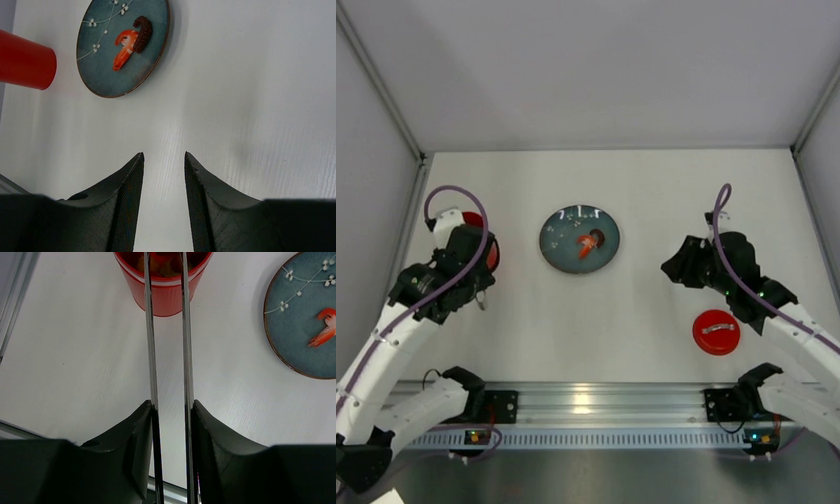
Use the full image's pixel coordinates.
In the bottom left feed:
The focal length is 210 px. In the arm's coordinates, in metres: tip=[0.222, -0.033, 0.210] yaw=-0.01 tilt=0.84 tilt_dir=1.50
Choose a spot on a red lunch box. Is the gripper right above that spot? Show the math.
Red lunch box: at (163, 288)
Spot straight below the gripper: (166, 385)
Error right in the image ~ -0.005 m
Error up in the image ~ 0.110 m
Image right, in the arm's axes = (cos(yaw), sin(yaw)) = (cos(-0.01), sin(-0.01)) = (1.000, -0.010)
Image up, in the arm's axes = (-sin(yaw), cos(yaw)) = (0.010, 1.000)
Move = error right * image right + error up * image up = -0.005 * (1.000, -0.010) + 0.110 * (0.010, 1.000) = (-0.004, 0.110) m
Target = tip + move = (0.222, -0.033) + (-0.004, 0.110) = (0.218, 0.077) m
Distance to move = sqrt((-0.004)**2 + 0.110**2) = 0.110 m
Lined up (within 0.02 m)? 0.110 >= 0.02, so no
